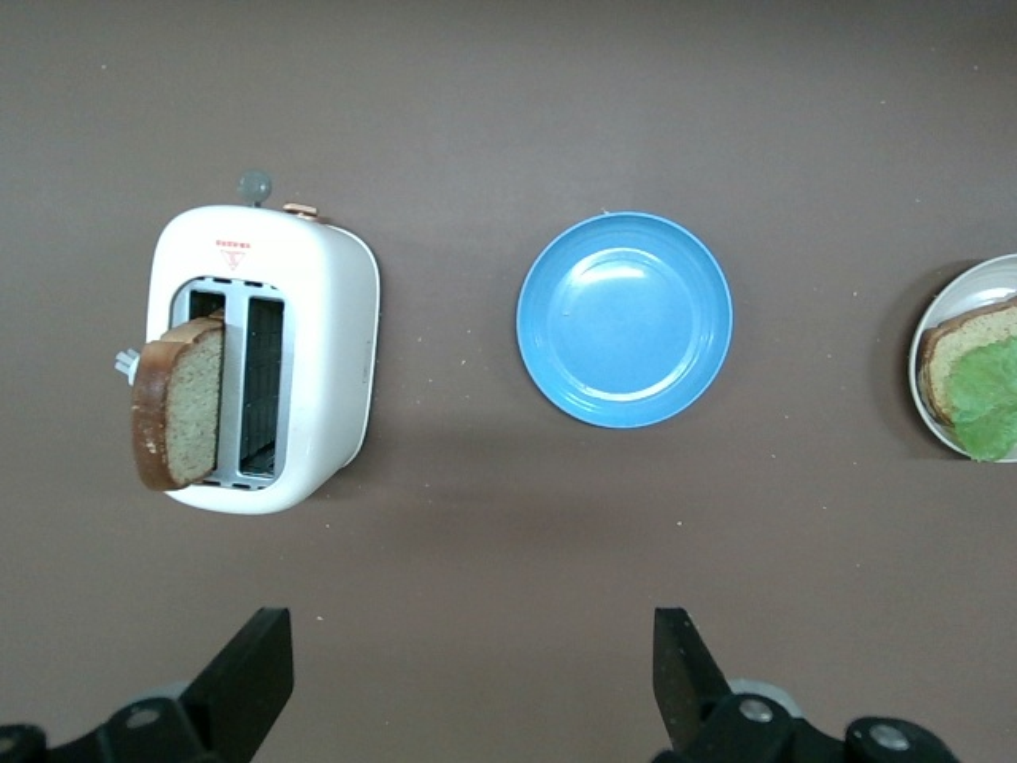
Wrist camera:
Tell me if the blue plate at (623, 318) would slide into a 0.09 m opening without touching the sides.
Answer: no
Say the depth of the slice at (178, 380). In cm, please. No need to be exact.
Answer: 38 cm from the camera.
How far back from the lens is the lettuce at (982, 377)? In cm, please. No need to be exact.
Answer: About 56 cm from the camera.
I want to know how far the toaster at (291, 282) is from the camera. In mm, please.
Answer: The toaster at (291, 282) sits about 425 mm away.
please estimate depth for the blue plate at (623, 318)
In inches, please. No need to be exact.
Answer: It's about 23 in away.
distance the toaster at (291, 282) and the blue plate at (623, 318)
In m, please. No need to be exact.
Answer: Just about 0.30 m.
